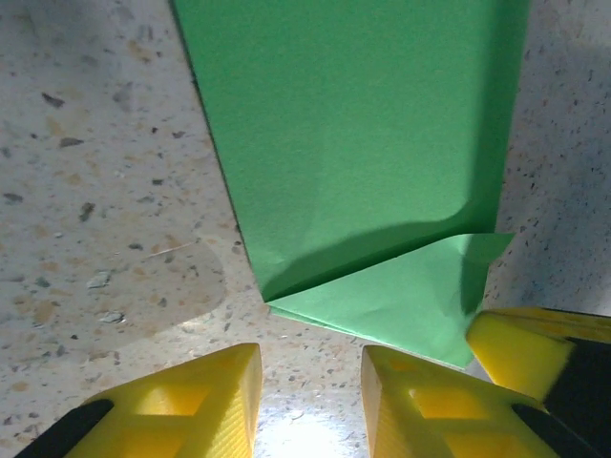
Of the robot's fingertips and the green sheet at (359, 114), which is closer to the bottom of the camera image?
the robot's fingertips
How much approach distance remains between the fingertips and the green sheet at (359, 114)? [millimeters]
35 millimeters
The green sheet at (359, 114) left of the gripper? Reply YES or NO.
NO
